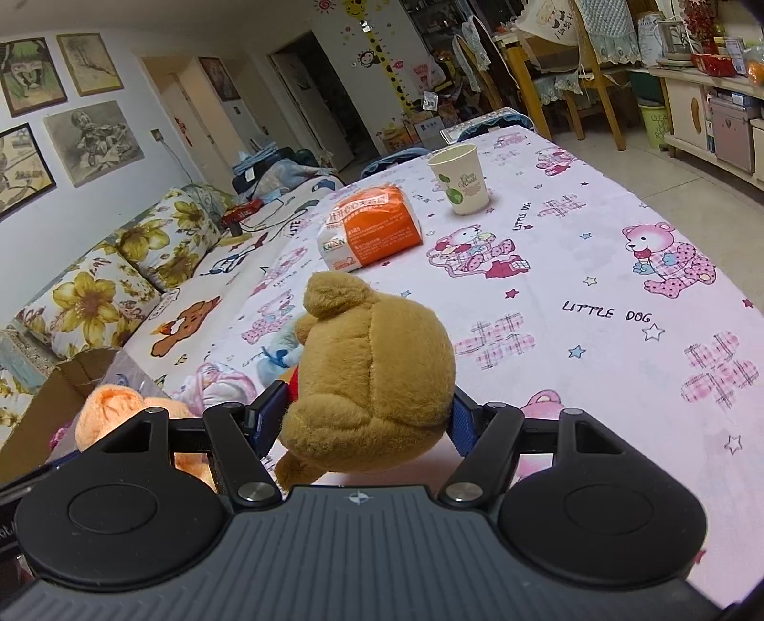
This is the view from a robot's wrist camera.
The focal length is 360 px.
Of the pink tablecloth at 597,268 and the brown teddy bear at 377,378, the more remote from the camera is the pink tablecloth.
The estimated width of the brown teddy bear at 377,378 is 4.9 cm.
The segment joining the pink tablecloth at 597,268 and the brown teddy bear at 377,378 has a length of 21.4 cm.
